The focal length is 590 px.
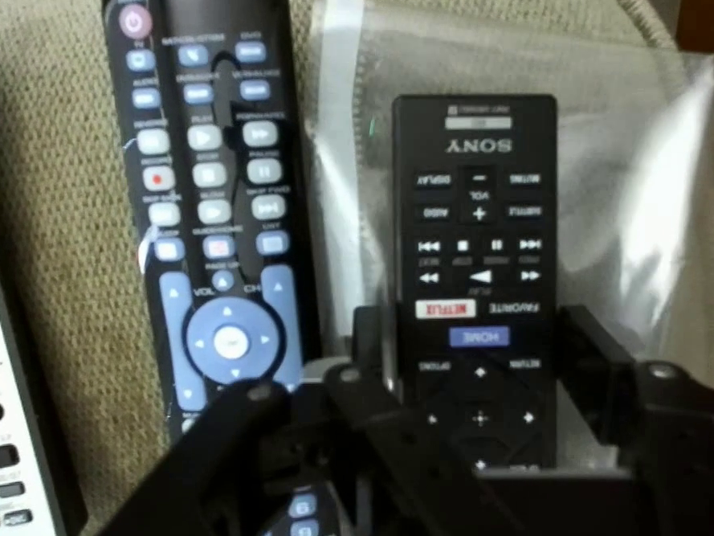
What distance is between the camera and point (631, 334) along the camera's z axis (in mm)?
181

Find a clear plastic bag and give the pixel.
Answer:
(594, 173)

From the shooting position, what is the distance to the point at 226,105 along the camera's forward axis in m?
0.152

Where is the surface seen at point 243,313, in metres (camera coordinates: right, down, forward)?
(-0.031, 0.013, 0.163)

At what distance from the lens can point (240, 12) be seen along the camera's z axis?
149 millimetres

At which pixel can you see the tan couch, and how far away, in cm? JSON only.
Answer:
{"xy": [44, 132], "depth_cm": 19.4}

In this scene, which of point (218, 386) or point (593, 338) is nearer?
point (593, 338)

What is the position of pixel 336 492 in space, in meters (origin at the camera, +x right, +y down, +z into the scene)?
(-0.004, 0.047, 0.123)

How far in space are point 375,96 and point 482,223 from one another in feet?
0.182

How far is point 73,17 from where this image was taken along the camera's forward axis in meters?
0.210

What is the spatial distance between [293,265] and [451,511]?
0.315 feet

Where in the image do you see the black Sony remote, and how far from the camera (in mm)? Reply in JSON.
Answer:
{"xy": [478, 237], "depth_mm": 159}

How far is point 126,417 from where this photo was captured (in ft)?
0.664

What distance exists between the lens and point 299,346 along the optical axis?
167mm

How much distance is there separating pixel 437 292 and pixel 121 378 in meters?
0.112

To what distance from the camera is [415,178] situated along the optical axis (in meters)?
0.156

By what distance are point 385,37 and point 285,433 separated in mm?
127

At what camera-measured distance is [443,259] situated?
15.8cm

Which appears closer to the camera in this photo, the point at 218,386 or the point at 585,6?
the point at 218,386

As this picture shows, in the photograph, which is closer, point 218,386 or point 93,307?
point 218,386
